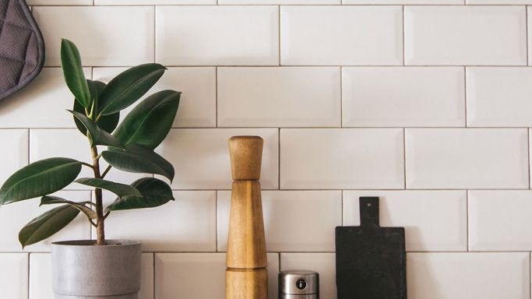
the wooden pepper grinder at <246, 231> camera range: 1.3 meters
